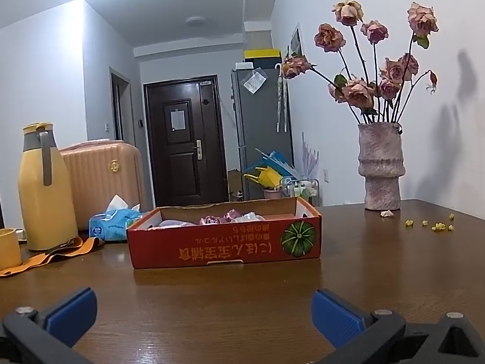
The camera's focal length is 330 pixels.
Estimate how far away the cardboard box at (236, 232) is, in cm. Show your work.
True size ≈ 32.2 cm
Edges: (128, 241), (321, 226)
Size in the image = √((321 − 128)² + (241 − 226)²) = 194 px
Depth = focal length × true size ÷ size in the image = 330 × 32.2 ÷ 194 = 54.8 cm
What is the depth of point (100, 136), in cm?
333.5
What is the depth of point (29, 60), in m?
2.863
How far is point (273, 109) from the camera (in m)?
3.248
